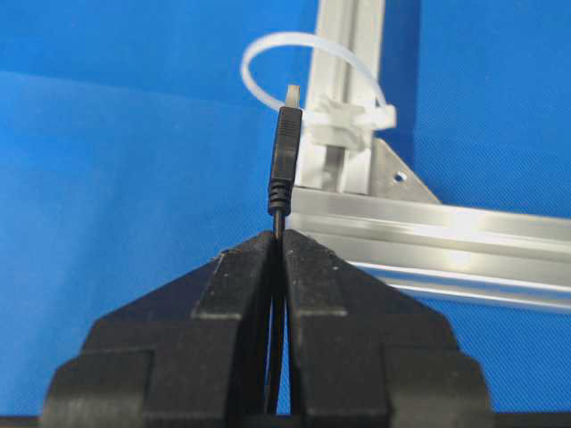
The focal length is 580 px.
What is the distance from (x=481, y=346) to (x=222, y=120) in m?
0.15

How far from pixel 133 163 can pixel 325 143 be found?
90mm

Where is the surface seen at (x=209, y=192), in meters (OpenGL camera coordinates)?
(-0.032, 0.013, -0.257)

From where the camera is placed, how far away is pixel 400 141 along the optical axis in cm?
27.0

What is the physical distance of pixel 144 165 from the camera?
0.862 feet

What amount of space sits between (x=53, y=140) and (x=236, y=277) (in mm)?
194

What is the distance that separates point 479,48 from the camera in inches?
11.58

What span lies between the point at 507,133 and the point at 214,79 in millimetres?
142

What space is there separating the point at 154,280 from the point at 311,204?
0.07 metres

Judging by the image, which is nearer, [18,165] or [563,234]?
[563,234]

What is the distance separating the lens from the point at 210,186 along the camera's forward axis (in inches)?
10.18

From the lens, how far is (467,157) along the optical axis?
0.873ft

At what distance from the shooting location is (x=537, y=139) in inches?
10.66

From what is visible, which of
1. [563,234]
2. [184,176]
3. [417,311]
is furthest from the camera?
[184,176]

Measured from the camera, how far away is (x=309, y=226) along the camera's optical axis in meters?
0.22

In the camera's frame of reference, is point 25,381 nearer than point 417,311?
No

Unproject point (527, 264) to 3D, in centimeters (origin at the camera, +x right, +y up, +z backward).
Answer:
(9.3, -1.6, -22.0)

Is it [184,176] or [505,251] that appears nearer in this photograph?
[505,251]

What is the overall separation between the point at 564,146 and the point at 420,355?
234 mm

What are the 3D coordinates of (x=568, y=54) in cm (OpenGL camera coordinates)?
(14.5, 8.5, -29.3)

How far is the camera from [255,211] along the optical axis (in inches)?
9.99

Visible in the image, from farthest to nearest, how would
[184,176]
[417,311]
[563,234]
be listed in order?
[184,176] → [563,234] → [417,311]

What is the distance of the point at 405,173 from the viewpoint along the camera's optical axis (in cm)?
23.4
